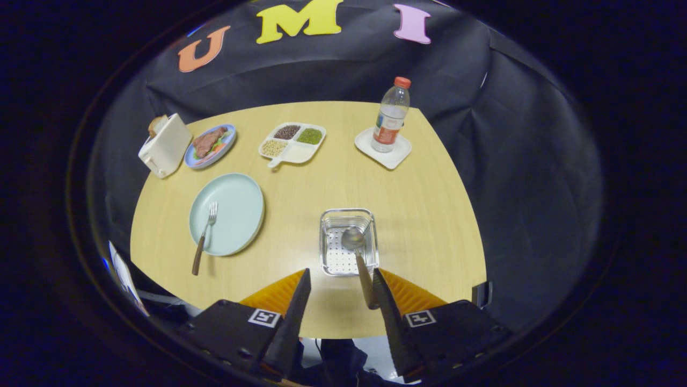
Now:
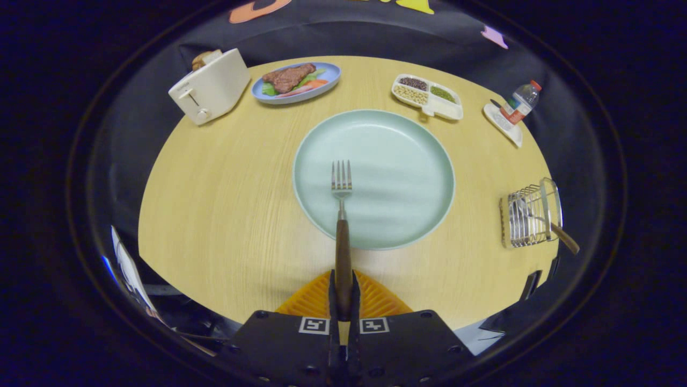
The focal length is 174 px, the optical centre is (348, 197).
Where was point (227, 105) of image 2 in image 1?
[173, 166]
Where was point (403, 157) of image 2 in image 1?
[242, 205]
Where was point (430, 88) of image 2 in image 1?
[300, 133]
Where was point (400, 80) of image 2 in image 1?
[276, 132]
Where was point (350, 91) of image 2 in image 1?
[237, 152]
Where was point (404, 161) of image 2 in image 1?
[242, 207]
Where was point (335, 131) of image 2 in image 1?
[213, 190]
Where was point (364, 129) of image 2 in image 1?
[228, 187]
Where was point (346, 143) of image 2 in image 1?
[217, 198]
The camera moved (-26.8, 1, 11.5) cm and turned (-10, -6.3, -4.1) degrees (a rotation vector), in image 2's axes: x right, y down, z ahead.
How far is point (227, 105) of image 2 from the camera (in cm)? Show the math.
Same point in image 1: (173, 166)
Lens distortion: too large to triangulate
Estimated depth: about 24.5 cm
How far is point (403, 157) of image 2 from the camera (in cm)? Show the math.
Same point in image 1: (242, 205)
Lens distortion: too large to triangulate
Estimated depth: about 23.0 cm
